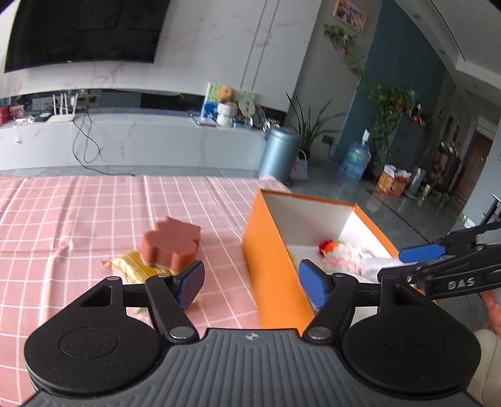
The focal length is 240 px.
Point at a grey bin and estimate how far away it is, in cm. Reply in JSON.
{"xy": [284, 141], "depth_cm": 154.7}
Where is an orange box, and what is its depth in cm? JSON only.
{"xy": [287, 226], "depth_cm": 43.0}
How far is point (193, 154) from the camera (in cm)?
155.4
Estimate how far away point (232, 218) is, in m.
0.487
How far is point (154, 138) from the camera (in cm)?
137.3
